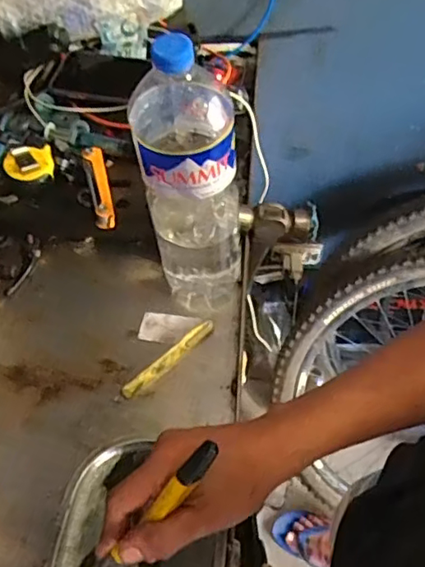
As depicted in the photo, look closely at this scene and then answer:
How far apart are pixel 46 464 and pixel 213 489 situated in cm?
26.0

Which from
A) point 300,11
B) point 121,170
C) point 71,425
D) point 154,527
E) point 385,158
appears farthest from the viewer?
point 385,158

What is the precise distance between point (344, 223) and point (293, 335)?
305 mm

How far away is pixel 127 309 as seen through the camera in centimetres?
67.9

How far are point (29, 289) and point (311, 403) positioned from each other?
1.337 ft

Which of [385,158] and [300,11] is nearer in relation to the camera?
[300,11]

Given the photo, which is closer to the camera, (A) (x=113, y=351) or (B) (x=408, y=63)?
(A) (x=113, y=351)

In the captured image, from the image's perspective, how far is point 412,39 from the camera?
2.844ft

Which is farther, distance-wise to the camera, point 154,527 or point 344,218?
point 344,218

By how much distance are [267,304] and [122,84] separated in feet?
2.091

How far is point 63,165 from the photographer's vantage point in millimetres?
707

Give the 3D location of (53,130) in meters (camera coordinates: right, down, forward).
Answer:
(-0.199, -0.191, 0.728)

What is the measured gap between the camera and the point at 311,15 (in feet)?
2.843

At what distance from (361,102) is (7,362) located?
71.5cm

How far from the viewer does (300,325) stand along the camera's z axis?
44.66 inches

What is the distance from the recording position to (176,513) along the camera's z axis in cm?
39.2

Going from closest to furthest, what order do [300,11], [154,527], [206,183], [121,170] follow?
[154,527] → [206,183] → [121,170] → [300,11]

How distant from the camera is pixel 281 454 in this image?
1.332 feet

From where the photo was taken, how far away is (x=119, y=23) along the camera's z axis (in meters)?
0.792

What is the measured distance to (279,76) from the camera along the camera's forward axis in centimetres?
95.7

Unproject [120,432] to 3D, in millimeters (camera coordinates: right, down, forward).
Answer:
(-95, 155, 594)

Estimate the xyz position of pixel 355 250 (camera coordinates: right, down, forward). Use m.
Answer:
(0.271, -0.063, 1.089)

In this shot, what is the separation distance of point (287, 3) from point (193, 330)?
0.526 m
